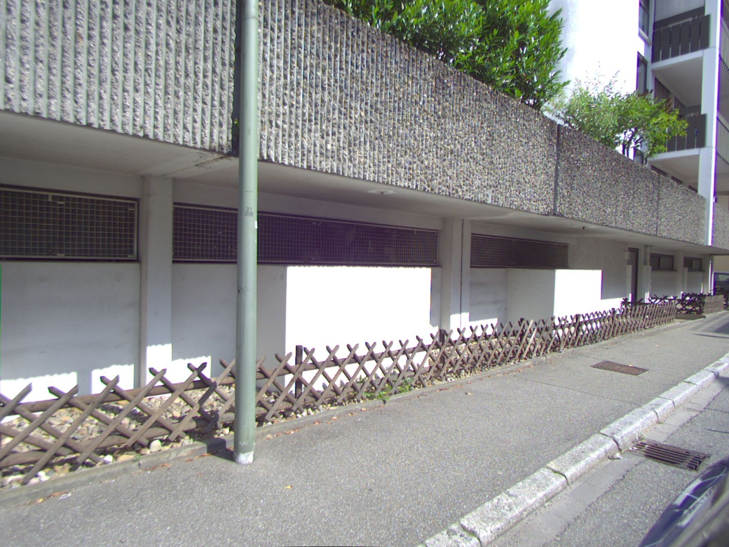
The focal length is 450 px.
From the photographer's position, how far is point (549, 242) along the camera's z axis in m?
10.8

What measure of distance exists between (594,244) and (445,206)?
717 centimetres

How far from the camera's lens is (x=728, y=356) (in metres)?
8.10

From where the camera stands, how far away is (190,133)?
2.88 meters

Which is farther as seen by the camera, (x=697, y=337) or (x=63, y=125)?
(x=697, y=337)

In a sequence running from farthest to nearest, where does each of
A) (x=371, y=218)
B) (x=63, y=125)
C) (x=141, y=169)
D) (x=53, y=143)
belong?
(x=371, y=218), (x=141, y=169), (x=53, y=143), (x=63, y=125)

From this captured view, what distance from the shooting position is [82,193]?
12.9 ft

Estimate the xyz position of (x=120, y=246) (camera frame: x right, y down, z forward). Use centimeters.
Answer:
(-236, -25, 422)

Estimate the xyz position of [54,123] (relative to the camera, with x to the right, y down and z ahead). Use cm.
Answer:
(-187, -87, 258)

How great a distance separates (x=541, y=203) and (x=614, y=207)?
2.75 meters

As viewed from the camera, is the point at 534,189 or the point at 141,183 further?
the point at 534,189

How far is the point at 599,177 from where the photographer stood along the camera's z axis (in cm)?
782

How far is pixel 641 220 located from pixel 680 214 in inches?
114

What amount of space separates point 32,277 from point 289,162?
243 centimetres

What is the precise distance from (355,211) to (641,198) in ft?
20.8

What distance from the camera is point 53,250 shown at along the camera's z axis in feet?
12.6

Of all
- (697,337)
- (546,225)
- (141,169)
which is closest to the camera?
(141,169)

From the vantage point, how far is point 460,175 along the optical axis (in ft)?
16.6

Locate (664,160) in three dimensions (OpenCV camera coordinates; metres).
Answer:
(9.92, -3.61, 15.75)

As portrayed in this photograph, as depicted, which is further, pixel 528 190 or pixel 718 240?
pixel 718 240

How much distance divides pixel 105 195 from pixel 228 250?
1.38m

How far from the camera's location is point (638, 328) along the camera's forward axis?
34.0 ft

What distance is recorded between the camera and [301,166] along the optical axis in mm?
3647
